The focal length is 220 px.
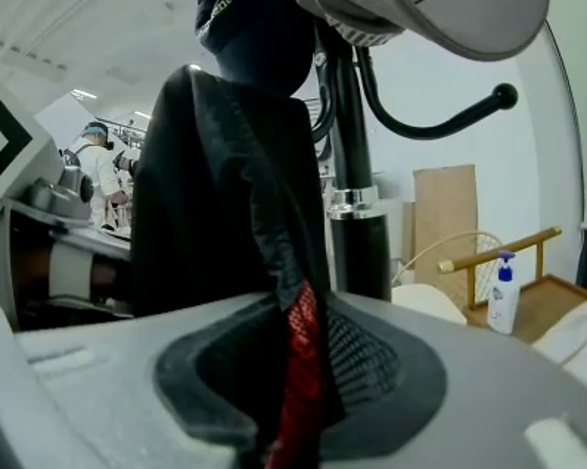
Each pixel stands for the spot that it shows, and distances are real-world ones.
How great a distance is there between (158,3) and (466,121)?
262.5cm

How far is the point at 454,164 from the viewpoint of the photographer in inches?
35.08

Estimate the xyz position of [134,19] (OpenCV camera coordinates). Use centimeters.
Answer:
(-164.2, -198.5, 127.2)

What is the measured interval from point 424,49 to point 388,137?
93.0 centimetres

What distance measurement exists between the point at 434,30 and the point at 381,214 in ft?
0.455

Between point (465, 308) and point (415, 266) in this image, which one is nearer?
point (465, 308)

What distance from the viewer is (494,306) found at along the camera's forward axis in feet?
1.243

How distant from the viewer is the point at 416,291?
0.950 meters

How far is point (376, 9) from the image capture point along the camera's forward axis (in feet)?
0.195

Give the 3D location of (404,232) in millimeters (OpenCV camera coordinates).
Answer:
(846, 9, 1607)

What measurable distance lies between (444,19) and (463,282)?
115.8cm

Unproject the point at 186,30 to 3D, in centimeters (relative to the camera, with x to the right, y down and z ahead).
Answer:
(-117.5, -204.8, 157.2)

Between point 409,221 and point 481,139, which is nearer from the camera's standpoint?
point 481,139

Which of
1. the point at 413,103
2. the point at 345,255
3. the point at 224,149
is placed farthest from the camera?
the point at 413,103

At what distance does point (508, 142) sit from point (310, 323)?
0.907 m

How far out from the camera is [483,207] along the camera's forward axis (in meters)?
0.742

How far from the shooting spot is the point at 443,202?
104.0cm

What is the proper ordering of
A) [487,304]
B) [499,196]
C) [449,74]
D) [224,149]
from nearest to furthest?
[224,149]
[487,304]
[499,196]
[449,74]

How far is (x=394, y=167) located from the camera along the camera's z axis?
172.9cm

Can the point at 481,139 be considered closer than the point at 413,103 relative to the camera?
Yes

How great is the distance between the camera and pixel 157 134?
91 millimetres

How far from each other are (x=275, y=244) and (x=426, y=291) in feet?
3.461

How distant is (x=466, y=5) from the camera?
5.8 centimetres
